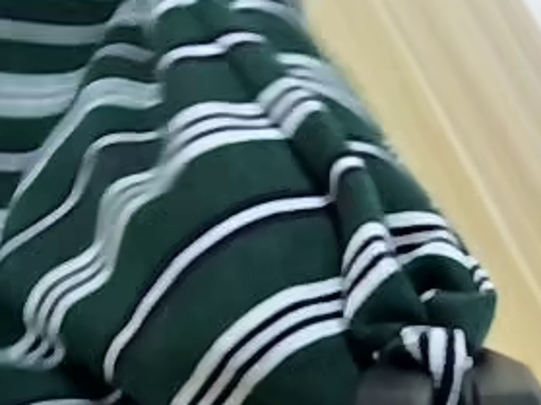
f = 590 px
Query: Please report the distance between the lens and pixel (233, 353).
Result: 4.1 inches
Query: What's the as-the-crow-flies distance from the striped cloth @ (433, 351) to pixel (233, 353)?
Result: 1.5 inches
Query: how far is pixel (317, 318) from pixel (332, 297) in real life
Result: 0.2 inches
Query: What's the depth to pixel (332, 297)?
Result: 3.9 inches
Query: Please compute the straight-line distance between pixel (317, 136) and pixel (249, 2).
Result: 2.9 inches
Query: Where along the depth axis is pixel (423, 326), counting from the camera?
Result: 3.4 inches
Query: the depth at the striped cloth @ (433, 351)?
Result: 3.1 inches
